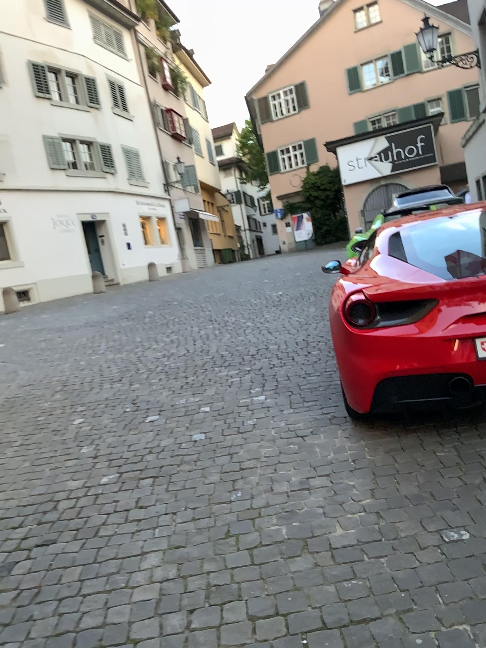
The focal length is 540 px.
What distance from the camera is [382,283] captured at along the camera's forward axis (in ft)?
10.1

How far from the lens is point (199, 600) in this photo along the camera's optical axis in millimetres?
2047

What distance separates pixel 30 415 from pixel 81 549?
261 centimetres

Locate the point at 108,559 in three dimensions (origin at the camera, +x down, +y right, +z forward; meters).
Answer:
(1.08, -0.59, 2.41)

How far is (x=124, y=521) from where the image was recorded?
2.72 meters

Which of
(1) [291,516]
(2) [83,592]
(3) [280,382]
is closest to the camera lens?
(2) [83,592]

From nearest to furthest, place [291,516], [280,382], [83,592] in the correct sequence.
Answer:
[83,592], [291,516], [280,382]

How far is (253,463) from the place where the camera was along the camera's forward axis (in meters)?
3.14

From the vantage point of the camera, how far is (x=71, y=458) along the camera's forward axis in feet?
12.1

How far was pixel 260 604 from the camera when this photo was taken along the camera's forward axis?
6.46ft

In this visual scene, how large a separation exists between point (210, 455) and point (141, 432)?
812 millimetres

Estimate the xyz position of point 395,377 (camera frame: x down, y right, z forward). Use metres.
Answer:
(0.32, 0.81, 2.86)

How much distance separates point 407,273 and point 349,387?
0.80 metres

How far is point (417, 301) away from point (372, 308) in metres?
0.25

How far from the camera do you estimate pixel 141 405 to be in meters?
4.64

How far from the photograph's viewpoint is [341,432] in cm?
333

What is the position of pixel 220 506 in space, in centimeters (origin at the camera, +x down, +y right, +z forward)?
(95, -11, 270)

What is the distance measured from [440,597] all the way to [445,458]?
3.31ft

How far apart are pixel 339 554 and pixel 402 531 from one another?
0.29 meters

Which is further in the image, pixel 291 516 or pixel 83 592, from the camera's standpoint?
pixel 291 516

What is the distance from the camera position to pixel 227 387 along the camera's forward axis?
15.5 ft

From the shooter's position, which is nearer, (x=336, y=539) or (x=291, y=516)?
(x=336, y=539)
